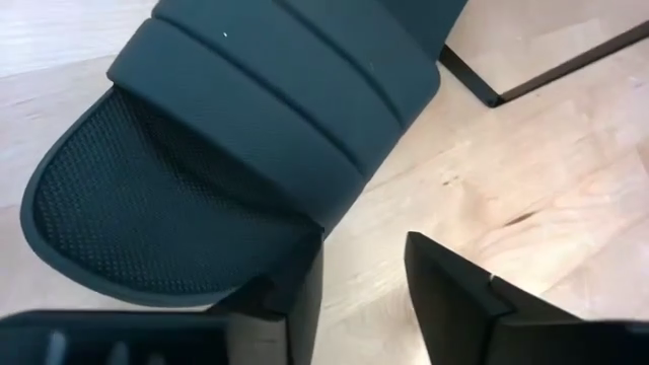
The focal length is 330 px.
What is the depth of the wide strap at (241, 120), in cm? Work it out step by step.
True size ≈ 2.1 cm
Edges: (221, 149), (264, 88)
Apparent size = √((264 − 221)² + (149 − 88)²) = 75 px
Distance from the camera = focal length × true size ÷ apparent size = 330 × 2.1 ÷ 75 = 9.2 cm
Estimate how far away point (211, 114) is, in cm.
9.2
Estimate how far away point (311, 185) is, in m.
0.100
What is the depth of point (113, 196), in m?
0.097
